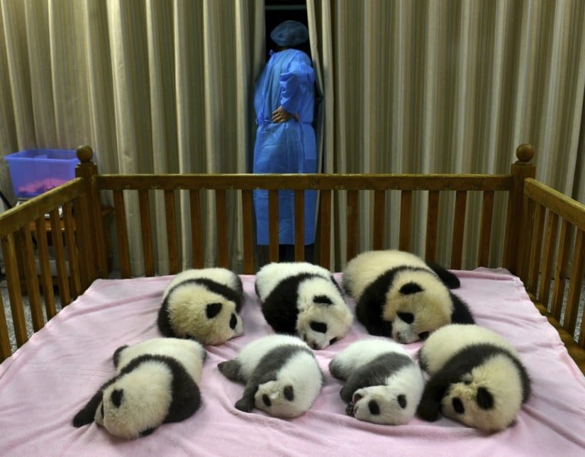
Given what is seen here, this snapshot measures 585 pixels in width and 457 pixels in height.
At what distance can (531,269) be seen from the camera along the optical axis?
6.81 ft

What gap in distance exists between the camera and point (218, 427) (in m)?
1.30

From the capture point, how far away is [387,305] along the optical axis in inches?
67.8

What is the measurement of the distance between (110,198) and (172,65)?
0.84 m

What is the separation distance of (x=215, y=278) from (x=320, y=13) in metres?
1.59

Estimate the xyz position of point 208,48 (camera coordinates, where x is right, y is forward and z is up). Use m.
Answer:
(-0.43, 2.82, 0.91)

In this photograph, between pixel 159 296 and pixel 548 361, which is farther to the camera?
pixel 159 296

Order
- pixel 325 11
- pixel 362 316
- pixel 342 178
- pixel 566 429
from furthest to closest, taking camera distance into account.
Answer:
pixel 325 11
pixel 342 178
pixel 362 316
pixel 566 429

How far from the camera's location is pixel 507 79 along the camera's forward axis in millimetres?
2879

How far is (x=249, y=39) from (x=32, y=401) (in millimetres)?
2107

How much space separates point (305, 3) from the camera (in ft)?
9.95

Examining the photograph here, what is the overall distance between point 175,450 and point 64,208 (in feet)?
4.37

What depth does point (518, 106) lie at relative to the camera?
2844 millimetres

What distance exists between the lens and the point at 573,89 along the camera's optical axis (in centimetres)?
285

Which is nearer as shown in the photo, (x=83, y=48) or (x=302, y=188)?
(x=302, y=188)

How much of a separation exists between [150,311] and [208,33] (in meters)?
1.55

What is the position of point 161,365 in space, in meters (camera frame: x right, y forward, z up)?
(-0.32, 1.35, -0.33)

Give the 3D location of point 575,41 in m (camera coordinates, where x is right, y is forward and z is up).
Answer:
(1.43, 2.81, 0.95)

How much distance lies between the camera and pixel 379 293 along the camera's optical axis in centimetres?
176

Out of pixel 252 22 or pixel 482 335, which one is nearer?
pixel 482 335

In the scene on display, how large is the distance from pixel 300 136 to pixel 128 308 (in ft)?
3.99

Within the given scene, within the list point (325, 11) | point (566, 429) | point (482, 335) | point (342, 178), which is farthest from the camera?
point (325, 11)

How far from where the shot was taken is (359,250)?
3.05 metres
